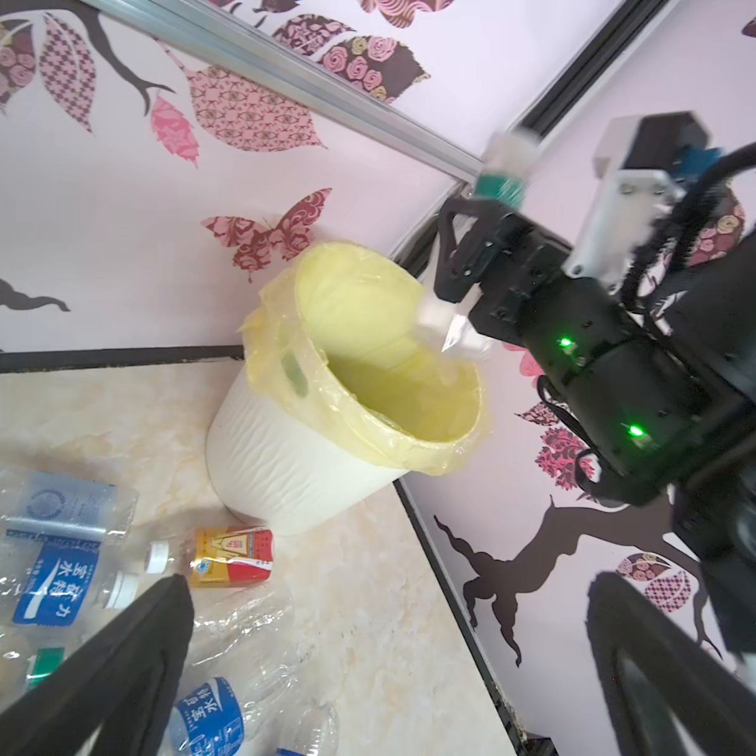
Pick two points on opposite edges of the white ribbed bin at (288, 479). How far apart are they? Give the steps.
Real size: about 20.0 cm
Edge pixels: (212, 424), (346, 508)
Size in pixels = sqrt((346 - 212)^2 + (508 - 424)^2) = 158 px
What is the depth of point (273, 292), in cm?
41.3
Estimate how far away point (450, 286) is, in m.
0.270
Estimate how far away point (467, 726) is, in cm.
59.9
